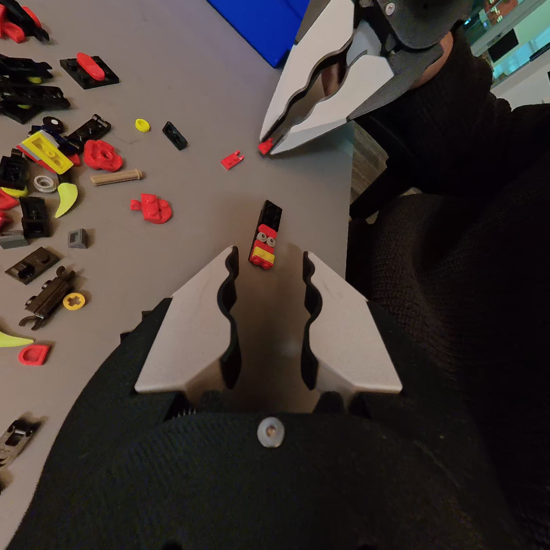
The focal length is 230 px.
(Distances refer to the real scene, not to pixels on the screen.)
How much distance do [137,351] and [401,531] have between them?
0.07 metres

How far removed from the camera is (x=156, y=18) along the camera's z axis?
187mm

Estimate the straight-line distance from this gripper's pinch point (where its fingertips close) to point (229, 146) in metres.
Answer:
0.11

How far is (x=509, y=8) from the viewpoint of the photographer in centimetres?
321.9

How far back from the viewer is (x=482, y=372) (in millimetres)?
147

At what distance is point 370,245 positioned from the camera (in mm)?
248

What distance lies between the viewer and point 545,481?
112mm

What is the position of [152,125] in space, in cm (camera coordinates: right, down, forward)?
(-8.4, -10.2, 15.7)

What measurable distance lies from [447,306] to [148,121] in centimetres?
25.8

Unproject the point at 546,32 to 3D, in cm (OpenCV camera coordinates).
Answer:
(338.8, -303.4, 288.3)

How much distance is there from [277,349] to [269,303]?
33mm

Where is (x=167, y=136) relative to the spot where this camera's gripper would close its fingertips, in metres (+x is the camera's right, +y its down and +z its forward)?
(-0.075, -0.081, 0.007)

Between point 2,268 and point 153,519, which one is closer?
point 153,519

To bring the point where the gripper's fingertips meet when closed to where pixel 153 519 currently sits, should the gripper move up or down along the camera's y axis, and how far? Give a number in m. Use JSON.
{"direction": "down", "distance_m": 0.056}

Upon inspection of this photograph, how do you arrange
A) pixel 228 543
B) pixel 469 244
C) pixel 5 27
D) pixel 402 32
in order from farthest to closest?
1. pixel 469 244
2. pixel 402 32
3. pixel 5 27
4. pixel 228 543

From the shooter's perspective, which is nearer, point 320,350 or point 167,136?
point 320,350

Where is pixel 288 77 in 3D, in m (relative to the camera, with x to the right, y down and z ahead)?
(0.010, -0.148, 0.173)

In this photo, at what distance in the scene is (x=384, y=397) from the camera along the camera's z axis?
0.06m

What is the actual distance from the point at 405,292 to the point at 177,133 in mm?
204

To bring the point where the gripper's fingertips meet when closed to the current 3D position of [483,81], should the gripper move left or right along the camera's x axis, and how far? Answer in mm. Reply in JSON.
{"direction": "right", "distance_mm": 218}

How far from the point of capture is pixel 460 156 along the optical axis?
0.28 meters

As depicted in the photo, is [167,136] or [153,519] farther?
[167,136]

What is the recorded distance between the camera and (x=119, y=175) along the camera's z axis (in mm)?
130

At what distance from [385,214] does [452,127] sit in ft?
0.41

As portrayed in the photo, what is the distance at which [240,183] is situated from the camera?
0.19 meters

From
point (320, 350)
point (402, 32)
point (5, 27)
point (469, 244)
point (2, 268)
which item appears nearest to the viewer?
point (320, 350)

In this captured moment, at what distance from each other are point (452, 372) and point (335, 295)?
12.6cm
